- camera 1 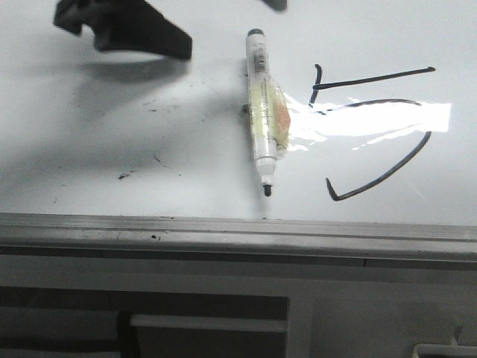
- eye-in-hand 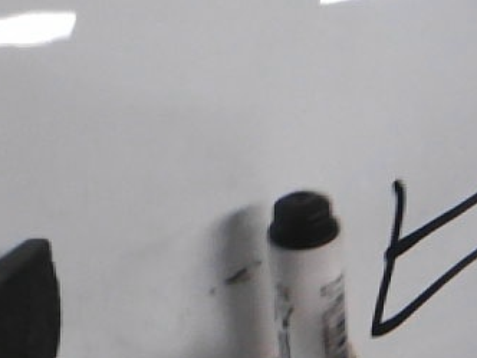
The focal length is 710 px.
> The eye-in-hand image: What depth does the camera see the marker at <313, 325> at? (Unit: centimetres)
16.9 cm
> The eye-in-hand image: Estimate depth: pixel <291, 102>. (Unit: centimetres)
17.1 cm
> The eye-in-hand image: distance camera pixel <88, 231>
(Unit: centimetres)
15.4 cm
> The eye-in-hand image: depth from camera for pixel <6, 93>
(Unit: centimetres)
13.5 cm
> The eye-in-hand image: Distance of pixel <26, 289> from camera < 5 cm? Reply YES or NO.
NO
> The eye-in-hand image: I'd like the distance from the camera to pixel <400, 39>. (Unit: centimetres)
18.4 cm
